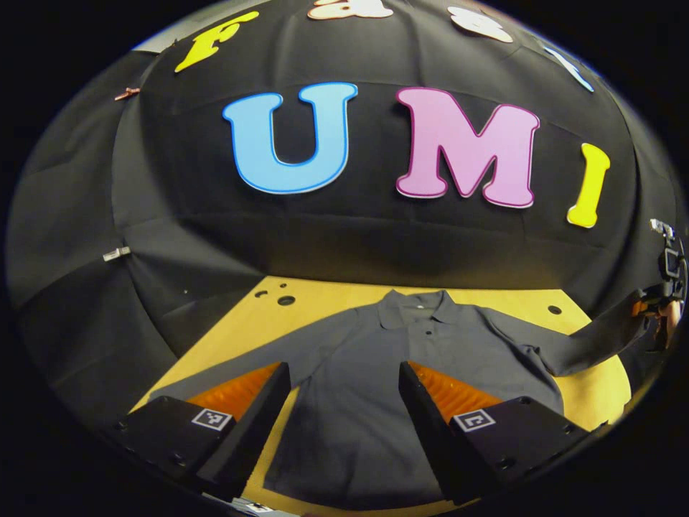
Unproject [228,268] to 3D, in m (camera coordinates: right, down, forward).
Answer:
(-0.407, 0.036, 0.734)

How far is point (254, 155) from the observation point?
49.2cm

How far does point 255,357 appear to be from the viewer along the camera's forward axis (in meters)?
0.407

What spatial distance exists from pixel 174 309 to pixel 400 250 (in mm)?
778

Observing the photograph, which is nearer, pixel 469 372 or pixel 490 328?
pixel 469 372

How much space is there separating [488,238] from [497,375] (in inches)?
15.19

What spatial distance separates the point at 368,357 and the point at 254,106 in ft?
2.307

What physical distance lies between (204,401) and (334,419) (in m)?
0.287

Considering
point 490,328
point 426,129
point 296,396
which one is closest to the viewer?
point 296,396

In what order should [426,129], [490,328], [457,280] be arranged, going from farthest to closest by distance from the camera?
1. [457,280]
2. [490,328]
3. [426,129]

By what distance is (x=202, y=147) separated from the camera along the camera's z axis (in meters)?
0.489

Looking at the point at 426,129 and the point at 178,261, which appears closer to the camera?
the point at 426,129

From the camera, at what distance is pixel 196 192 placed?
0.574 metres

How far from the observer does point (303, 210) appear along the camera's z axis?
0.572 metres

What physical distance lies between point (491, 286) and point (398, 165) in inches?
19.29

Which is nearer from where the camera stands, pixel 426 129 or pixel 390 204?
pixel 426 129

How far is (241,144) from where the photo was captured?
477 mm

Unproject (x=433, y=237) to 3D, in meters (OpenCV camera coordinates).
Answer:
(0.226, -0.062, 0.554)

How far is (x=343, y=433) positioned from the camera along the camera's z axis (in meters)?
0.253

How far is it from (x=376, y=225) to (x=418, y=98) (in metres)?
0.369

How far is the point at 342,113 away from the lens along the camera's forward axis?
41.3 cm

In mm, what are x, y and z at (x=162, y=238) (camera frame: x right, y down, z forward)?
(-605, -80, 588)

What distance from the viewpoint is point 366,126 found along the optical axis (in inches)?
16.77
